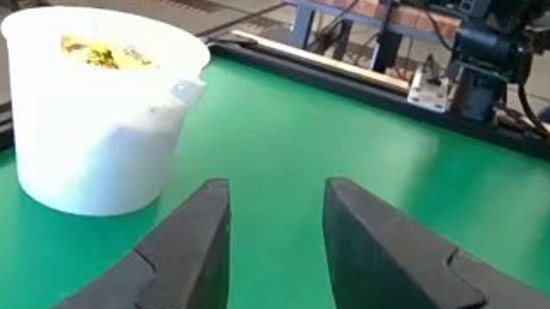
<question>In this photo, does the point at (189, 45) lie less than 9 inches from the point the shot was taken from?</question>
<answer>no</answer>
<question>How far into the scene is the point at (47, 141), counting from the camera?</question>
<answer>13.8 inches</answer>
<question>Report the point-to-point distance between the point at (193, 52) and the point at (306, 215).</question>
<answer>6.4 inches</answer>
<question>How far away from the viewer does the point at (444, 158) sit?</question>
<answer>25.2 inches</answer>
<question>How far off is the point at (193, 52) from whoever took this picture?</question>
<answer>15.7 inches</answer>
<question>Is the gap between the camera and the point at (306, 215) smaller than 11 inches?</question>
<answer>no</answer>
